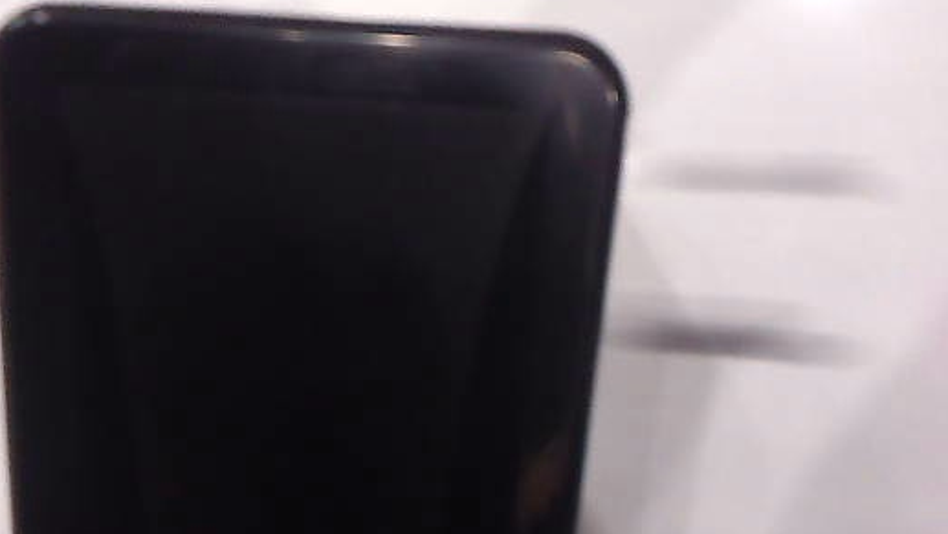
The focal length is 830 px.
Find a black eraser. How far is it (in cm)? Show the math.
Location: (299, 402)
Opposite edges: (6, 404), (589, 404)
Size in the image = 589 - 6 = 583 px
True size ≈ 5.2 cm
Depth = focal length × true size / size in the image = 830 × 5.2 / 583 = 7.4 cm
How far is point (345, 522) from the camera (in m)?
0.079
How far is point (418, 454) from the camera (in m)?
0.077
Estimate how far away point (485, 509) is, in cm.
7.7
